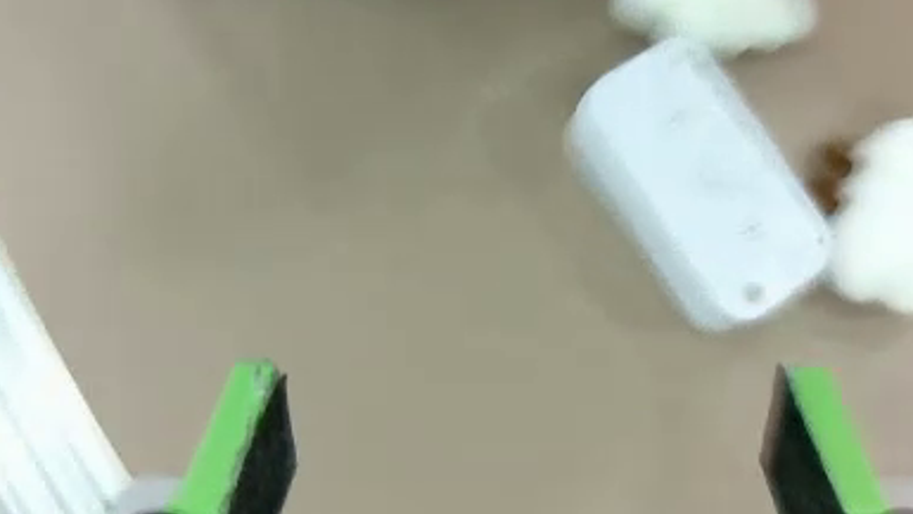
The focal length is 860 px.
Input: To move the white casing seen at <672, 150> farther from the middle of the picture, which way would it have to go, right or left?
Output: Right.
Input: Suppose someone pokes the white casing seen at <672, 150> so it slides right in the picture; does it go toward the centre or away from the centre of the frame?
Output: Away from the centre.
